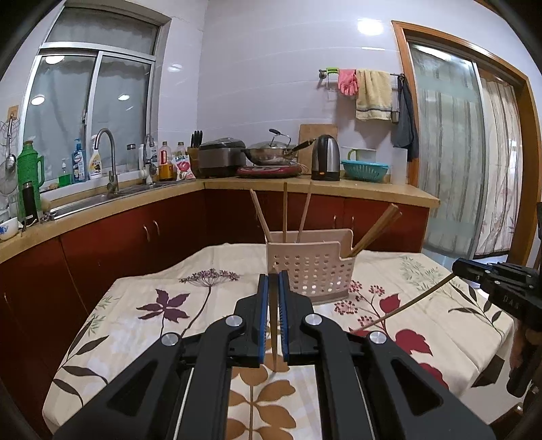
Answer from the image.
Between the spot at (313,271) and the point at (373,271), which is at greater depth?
The point at (373,271)

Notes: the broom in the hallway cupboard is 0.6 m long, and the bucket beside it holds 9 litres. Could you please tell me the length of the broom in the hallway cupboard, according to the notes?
According to the notes, the broom is 0.6 m long.

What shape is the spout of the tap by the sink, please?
A curved arch

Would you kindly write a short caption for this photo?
A kitchen with a wooden worktop and a pale box of sticks standing on a leaf-patterned floor covering.

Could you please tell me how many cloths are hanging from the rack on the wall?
Three cloths

